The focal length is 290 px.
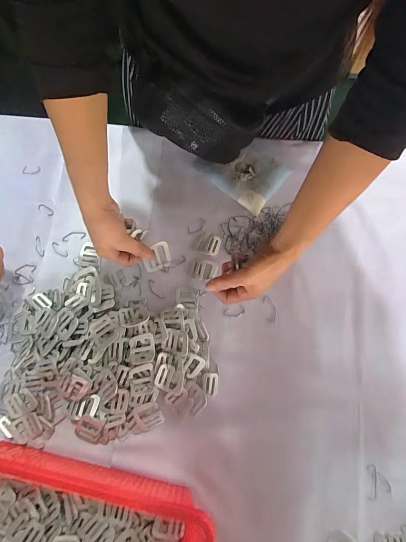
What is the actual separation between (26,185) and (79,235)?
156 mm

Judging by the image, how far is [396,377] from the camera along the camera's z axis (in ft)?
1.58

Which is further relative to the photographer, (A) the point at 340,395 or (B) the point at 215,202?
(B) the point at 215,202

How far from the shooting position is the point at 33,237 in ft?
1.79

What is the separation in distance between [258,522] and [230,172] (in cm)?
57.5

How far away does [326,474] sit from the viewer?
46.2cm

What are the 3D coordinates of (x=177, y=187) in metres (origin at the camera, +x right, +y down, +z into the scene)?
(-0.050, -0.162, 0.565)

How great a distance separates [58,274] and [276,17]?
486 mm

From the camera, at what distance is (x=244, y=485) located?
455 mm

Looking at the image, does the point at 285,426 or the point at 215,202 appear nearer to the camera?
the point at 285,426

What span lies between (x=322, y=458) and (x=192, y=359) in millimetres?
259

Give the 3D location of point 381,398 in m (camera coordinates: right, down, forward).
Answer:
(0.292, 0.208, 0.476)

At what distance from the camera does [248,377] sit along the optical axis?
1.607 ft

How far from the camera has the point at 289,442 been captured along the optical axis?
1.526 ft

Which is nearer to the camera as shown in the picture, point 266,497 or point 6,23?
point 266,497

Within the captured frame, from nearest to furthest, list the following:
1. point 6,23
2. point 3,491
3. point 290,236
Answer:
point 290,236 → point 3,491 → point 6,23

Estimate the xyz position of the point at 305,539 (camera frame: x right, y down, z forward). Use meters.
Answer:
(0.155, 0.406, 0.440)

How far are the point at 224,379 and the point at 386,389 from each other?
266mm

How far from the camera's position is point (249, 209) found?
1.753 feet

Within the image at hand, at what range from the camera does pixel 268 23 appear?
28.9cm

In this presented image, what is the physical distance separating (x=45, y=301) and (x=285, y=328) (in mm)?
423

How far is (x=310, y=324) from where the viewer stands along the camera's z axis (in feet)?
1.64

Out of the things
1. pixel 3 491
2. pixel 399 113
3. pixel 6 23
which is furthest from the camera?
pixel 6 23
